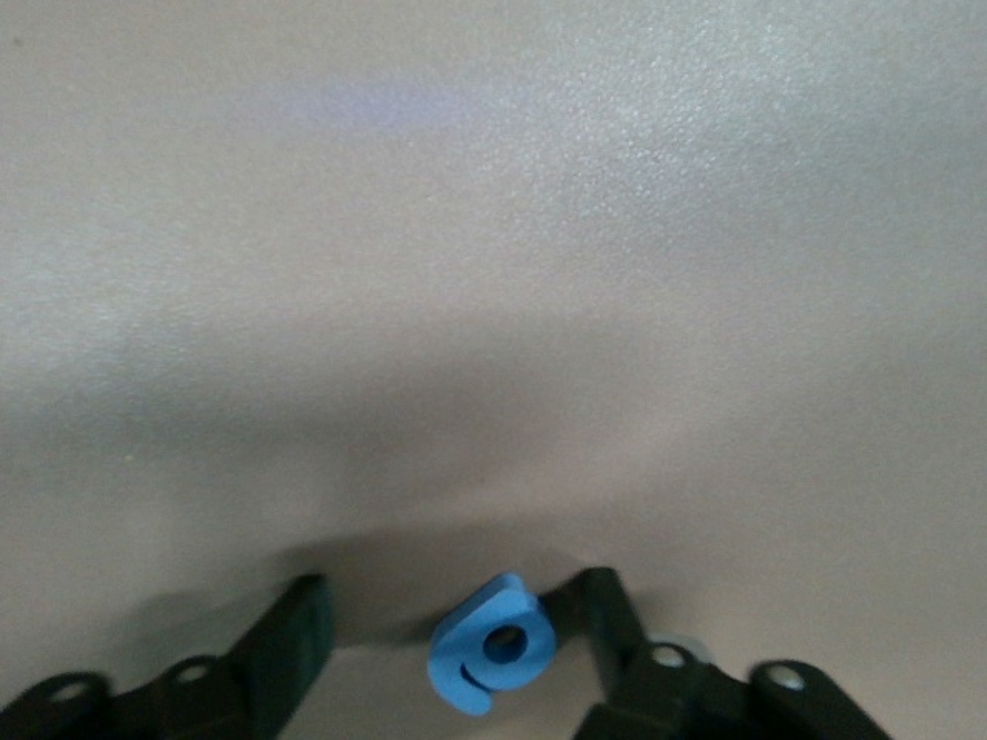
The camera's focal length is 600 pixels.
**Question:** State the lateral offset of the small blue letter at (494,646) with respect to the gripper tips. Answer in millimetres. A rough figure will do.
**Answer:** right 10

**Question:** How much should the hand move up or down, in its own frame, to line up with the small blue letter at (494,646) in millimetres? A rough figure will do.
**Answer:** down 6

